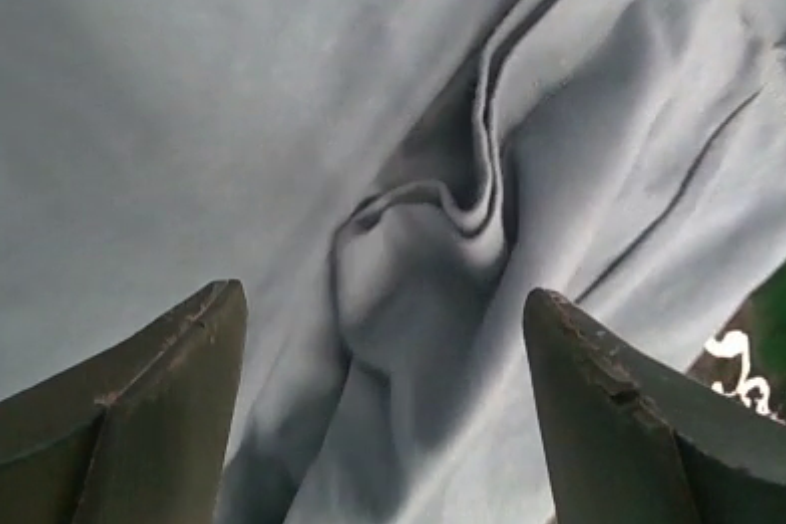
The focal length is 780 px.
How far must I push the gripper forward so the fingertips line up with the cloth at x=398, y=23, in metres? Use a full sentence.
The forward distance from the fingertips along the approach axis to the cloth at x=398, y=23 is 0.070 m.
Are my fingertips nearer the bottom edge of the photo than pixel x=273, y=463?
No.
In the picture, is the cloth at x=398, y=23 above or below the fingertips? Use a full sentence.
The cloth at x=398, y=23 appears above the fingertips in the picture.
